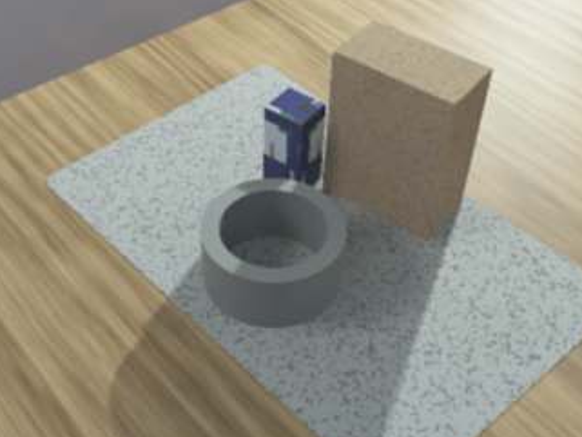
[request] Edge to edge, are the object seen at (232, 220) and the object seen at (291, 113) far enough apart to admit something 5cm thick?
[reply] no
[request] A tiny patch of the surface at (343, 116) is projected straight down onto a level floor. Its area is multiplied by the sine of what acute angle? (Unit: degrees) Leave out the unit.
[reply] 0
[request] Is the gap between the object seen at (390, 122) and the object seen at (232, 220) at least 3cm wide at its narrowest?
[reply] yes
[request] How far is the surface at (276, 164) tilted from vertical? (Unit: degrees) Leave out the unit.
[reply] 0
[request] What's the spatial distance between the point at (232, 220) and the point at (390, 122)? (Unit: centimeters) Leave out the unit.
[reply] 13
